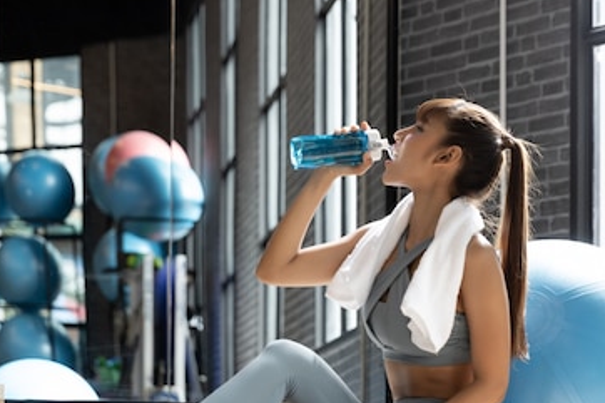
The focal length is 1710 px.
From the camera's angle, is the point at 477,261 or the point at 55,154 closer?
the point at 477,261

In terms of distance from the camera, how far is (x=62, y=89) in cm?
661

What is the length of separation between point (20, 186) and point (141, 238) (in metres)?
0.50

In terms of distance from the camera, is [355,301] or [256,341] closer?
[355,301]

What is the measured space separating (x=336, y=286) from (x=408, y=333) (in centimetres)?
23

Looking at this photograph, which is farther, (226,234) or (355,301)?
(226,234)

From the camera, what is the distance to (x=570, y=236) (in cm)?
714

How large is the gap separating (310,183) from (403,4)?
4.30 m

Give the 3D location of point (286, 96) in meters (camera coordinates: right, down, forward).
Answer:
(-0.07, -0.46, 7.54)

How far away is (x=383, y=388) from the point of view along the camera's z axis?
6.46 metres

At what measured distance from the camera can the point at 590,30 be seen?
7284 millimetres

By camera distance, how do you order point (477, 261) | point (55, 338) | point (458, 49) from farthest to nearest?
point (458, 49) → point (55, 338) → point (477, 261)

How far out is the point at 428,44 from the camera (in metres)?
7.82

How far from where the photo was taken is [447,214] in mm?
3553

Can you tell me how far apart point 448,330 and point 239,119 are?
3639 mm

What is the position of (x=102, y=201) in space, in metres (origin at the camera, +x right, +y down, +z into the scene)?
(-0.77, 0.00, 6.53)

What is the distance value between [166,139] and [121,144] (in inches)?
6.9

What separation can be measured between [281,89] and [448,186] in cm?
396

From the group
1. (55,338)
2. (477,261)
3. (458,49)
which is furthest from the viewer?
(458,49)

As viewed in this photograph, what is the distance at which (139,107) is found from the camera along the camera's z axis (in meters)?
6.56

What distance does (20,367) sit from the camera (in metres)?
6.08

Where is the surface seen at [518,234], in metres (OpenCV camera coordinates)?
(0.46, 0.07, 3.63)

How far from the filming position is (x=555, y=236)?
7207 millimetres
